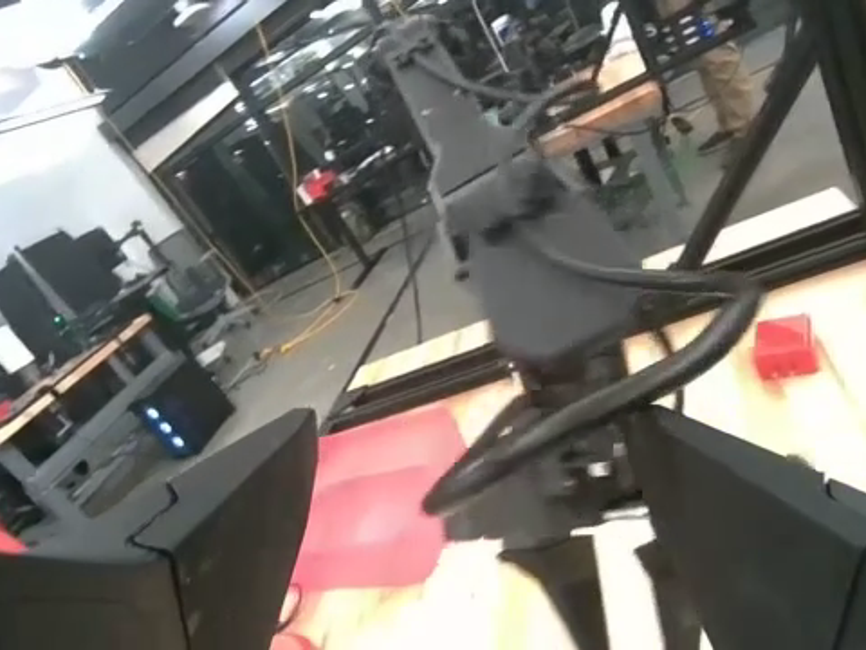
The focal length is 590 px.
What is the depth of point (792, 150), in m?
2.628
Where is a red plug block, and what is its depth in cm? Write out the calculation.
Location: (783, 358)
Endpoints: (778, 318), (788, 377)
Size in pixels = √((788 - 778)² + (377 - 318)²) = 60 px
Real size ≈ 5.7 cm
Depth = focal length × real size / size in pixels = 590 × 5.7 / 60 = 56.0 cm
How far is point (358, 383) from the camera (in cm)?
99.3
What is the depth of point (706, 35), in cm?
172.5
